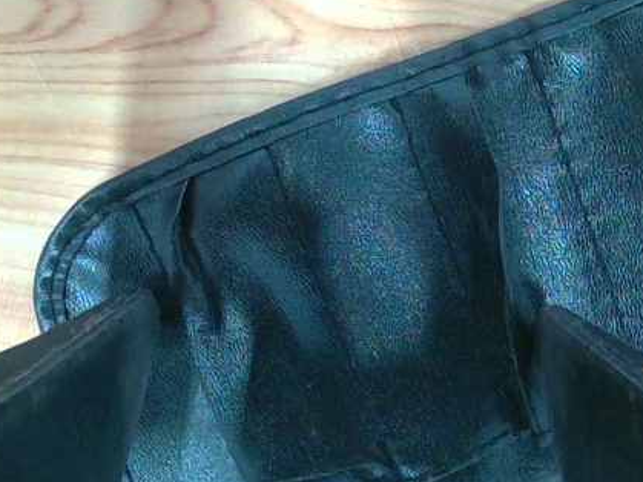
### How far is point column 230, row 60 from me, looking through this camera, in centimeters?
14.6 centimetres

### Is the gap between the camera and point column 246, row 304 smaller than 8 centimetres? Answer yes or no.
No

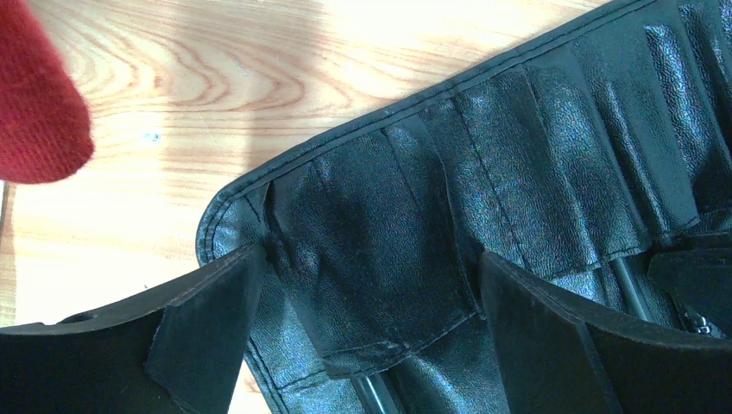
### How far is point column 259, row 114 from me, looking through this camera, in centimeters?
14.6 centimetres

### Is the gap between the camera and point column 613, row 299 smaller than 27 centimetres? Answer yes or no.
Yes

